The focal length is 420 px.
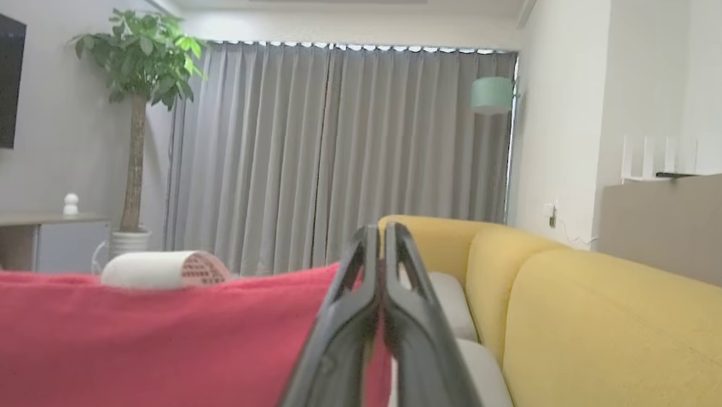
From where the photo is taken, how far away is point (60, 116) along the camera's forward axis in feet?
8.832

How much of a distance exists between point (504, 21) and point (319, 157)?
1.860m

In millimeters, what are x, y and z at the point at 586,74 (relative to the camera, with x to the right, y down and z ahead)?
(899, -516, 1632)

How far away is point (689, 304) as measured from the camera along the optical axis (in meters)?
0.515

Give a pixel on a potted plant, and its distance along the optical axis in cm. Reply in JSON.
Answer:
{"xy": [139, 58], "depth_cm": 287.9}

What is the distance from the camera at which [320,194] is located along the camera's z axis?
3.559 metres

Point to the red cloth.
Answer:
(71, 365)

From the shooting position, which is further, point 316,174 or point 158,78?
point 316,174

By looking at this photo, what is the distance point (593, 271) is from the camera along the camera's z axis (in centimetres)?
81.1

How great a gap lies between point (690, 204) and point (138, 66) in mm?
3160

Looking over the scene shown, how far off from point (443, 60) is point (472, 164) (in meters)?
0.889

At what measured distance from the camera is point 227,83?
3739 millimetres

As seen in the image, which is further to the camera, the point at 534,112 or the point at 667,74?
the point at 534,112

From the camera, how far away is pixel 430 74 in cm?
342.4

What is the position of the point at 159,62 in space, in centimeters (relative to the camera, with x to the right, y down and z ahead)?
(-138.7, -97.3, 293.6)

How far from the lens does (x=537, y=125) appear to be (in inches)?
95.89

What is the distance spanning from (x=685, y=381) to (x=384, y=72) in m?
3.349

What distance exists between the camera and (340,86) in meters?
3.553

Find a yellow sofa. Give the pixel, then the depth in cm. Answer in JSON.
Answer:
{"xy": [643, 341], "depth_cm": 49.8}

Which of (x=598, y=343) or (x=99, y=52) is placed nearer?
(x=598, y=343)
